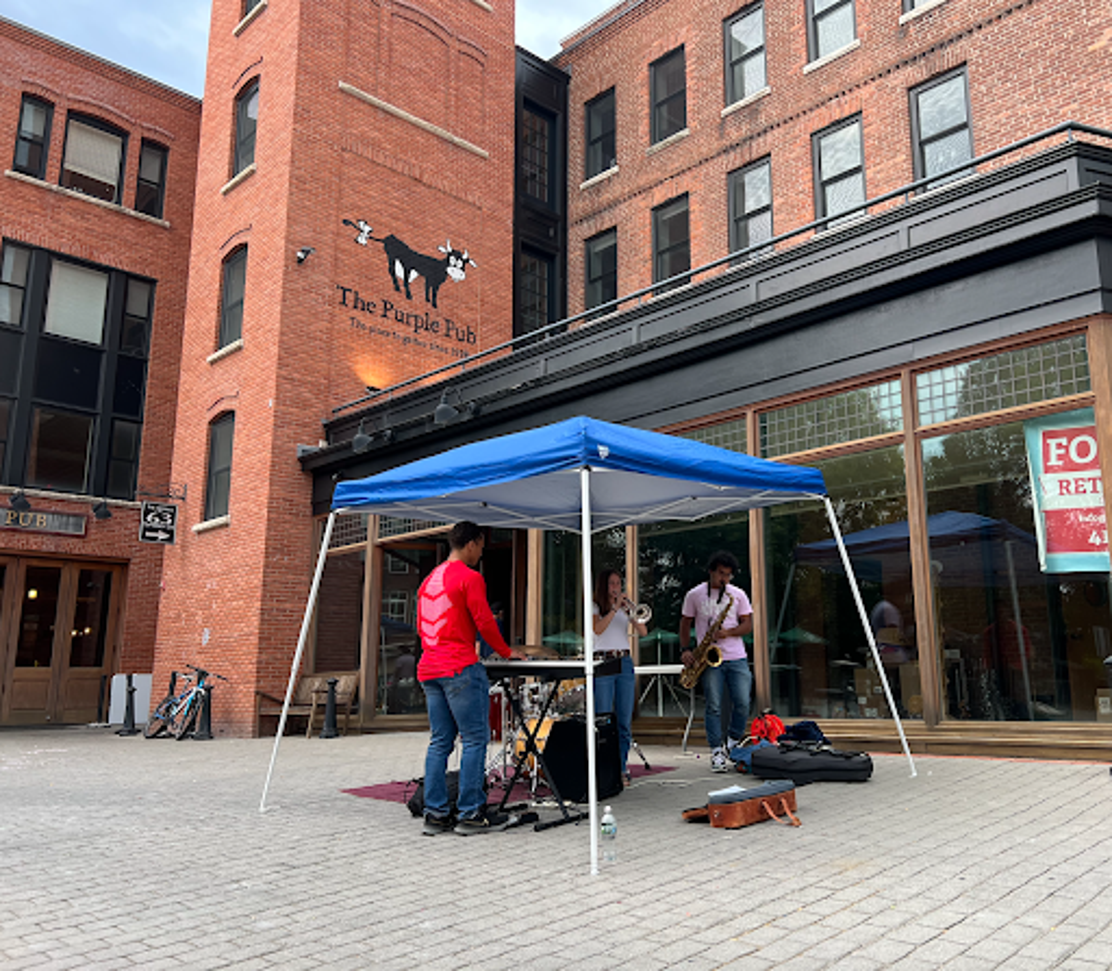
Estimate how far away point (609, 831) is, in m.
5.492
